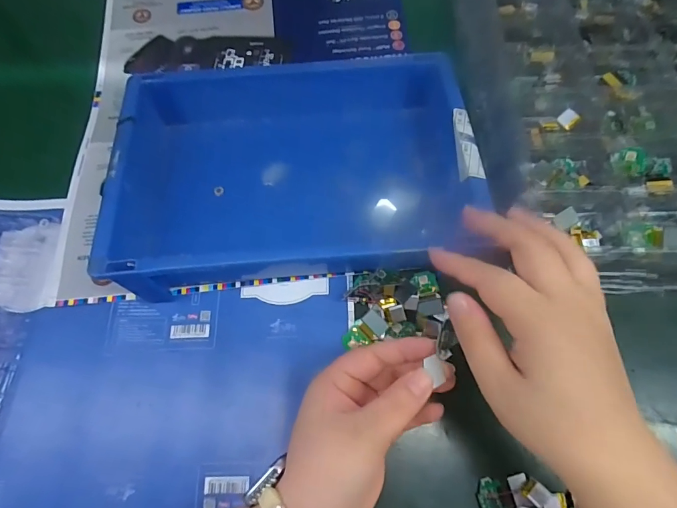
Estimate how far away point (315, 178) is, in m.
0.326
